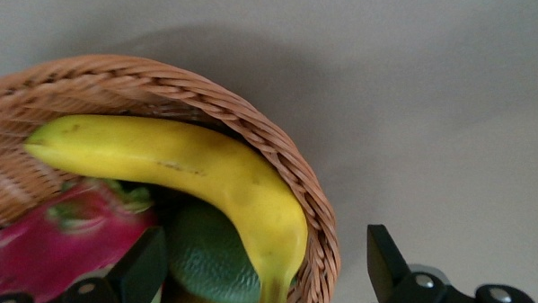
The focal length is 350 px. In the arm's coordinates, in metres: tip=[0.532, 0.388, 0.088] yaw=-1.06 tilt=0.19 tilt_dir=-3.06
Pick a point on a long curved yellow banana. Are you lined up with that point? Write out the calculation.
Long curved yellow banana: at (194, 171)
Where the gripper would land: (267, 227)
Error right in the image ~ -0.038 m
Error up in the image ~ 0.022 m
Image right, in the arm's axes = (cos(yaw), sin(yaw)) = (cos(-1.06), sin(-1.06)) = (0.489, -0.872)
Image up, in the arm's axes = (-sin(yaw), cos(yaw)) = (0.872, 0.489)
Move = error right * image right + error up * image up = -0.038 * (0.489, -0.872) + 0.022 * (0.872, 0.489) = (0.001, 0.044) m
Target = tip + move = (0.532, 0.388) + (0.001, 0.044) = (0.533, 0.432) m
Distance to move = sqrt(0.001**2 + 0.044**2) = 0.044 m
Lined up (within 0.02 m)? 0.044 >= 0.02, so no
